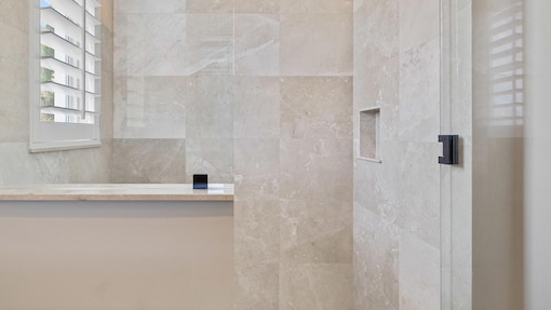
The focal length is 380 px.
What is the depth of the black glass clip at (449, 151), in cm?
111.3
